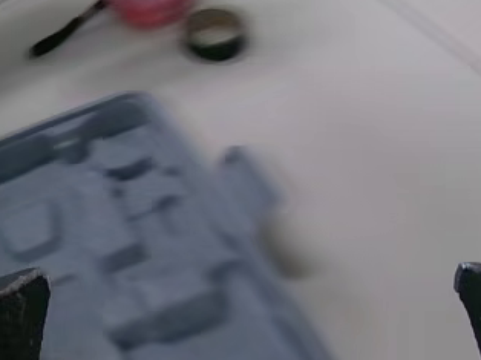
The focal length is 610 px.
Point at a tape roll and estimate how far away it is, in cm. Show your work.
Pixel: (216, 34)
Edges: (184, 34), (247, 34)
Size in the image = 247 - 184 = 63 px
Actual size: about 3.9 cm
Distance from the camera = focal length * actual size / size in the image = 610 * 3.9 / 63 = 37.8 cm
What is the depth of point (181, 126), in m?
0.34
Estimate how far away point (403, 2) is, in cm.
39.5
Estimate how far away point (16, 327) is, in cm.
8.6
